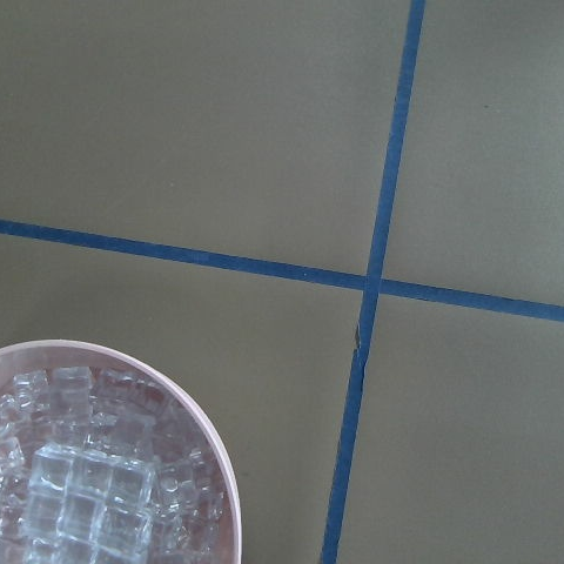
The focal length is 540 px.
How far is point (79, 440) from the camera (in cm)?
32.7
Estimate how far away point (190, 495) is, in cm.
31.6
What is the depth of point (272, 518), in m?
0.36
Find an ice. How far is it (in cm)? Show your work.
Position in the image: (79, 523)
Edge pixels: (75, 539), (86, 497)
Apparent span = √((86 - 75)² + (539 - 497)²) = 43 px
Actual span ≈ 2.5 cm
Depth = focal length × actual span / apparent span = 540 × 2.5 / 43 = 31.4 cm
